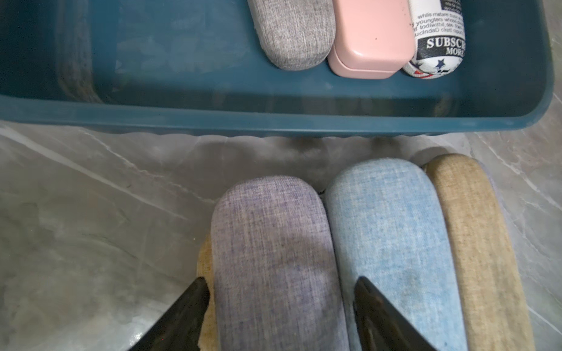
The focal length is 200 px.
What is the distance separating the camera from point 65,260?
0.13 meters

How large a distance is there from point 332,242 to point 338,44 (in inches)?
5.46

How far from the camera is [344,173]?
4.29 inches

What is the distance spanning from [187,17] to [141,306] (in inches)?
7.76

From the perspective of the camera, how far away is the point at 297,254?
9.6cm

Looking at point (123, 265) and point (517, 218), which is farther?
point (517, 218)

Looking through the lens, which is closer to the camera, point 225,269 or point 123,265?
point 225,269

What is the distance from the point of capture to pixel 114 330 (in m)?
0.13

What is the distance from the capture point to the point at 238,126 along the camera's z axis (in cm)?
9.0

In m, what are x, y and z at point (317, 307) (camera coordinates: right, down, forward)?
(0.017, 0.057, 0.095)

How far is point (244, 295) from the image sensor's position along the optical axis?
87 mm

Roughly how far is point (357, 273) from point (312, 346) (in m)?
0.04

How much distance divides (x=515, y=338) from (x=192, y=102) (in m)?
0.24

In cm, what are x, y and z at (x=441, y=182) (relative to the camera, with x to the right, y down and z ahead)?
(9.5, 0.4, 12.2)

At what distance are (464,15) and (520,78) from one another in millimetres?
80

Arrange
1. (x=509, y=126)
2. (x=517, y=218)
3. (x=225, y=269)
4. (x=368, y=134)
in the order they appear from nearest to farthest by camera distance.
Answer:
(x=225, y=269) → (x=368, y=134) → (x=509, y=126) → (x=517, y=218)

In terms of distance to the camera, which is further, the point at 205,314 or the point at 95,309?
the point at 95,309

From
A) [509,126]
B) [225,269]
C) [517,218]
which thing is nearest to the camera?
[225,269]

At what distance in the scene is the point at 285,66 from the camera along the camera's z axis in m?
0.15

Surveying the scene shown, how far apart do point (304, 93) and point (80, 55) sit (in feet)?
0.52

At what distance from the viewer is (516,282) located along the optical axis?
0.12m

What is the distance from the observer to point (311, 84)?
0.18 m

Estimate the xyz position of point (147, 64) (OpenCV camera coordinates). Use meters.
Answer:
(-0.097, -0.075, 0.147)
